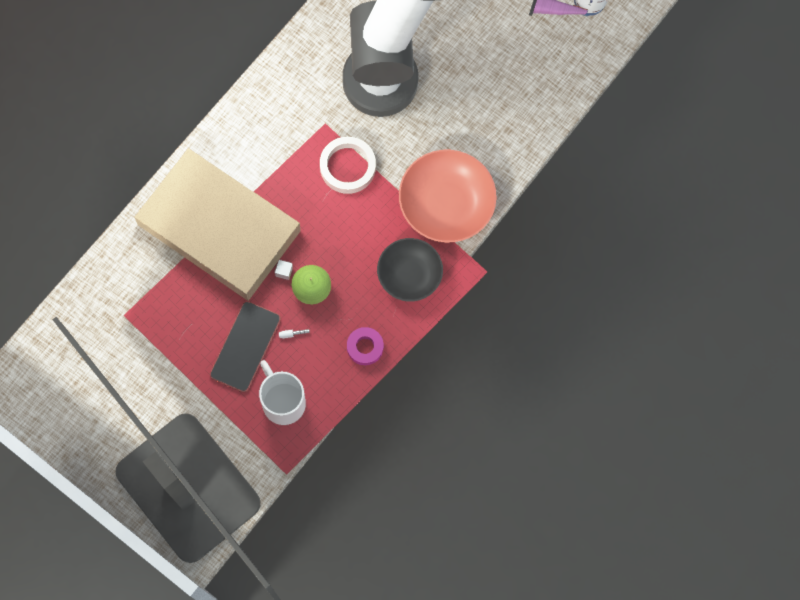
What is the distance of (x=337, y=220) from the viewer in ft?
9.046

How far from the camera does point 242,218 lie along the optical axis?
2.703 m

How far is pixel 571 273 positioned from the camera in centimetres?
341.9

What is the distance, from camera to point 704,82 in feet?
11.635

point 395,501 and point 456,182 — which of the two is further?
point 395,501

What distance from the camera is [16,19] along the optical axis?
3539 mm

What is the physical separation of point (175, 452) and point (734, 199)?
1.509 metres

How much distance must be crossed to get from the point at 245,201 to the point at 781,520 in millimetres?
1401

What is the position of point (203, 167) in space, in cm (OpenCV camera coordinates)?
(-35.1, -23.7, 272.5)

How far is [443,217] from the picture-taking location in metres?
2.760

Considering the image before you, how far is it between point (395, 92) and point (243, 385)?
60.4 cm

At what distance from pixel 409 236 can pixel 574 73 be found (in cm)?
44.5

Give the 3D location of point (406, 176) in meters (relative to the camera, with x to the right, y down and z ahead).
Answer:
(0.012, -0.222, 2.745)

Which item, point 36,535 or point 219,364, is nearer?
point 219,364

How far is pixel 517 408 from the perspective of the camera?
3.336 m

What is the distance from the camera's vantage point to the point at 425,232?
8.952 feet

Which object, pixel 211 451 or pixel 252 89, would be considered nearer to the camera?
pixel 211 451
